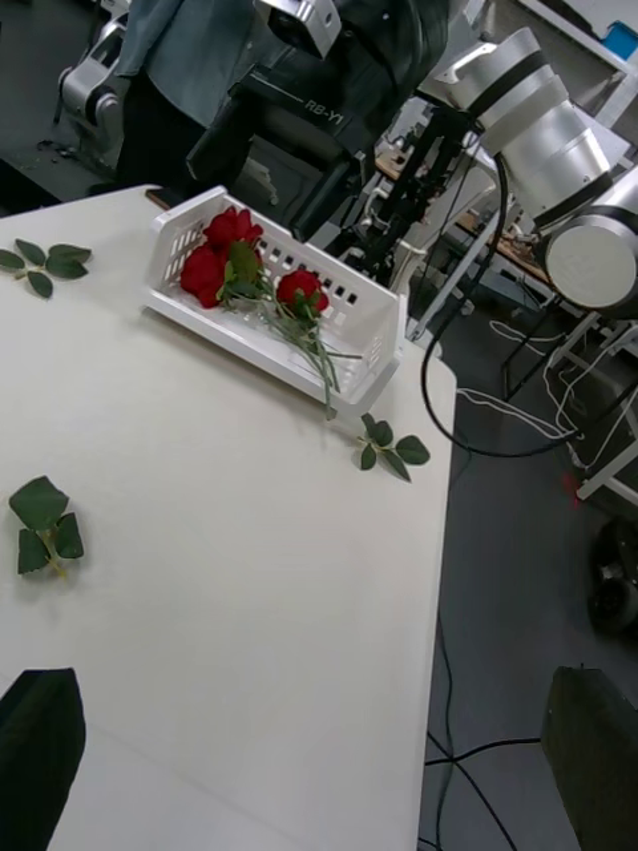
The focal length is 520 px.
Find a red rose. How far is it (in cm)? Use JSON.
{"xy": [289, 290], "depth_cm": 81.7}
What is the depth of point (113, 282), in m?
0.725
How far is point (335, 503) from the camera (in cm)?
61.8
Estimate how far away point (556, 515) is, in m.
2.436
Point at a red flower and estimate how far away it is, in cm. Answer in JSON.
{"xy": [231, 226], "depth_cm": 76.6}
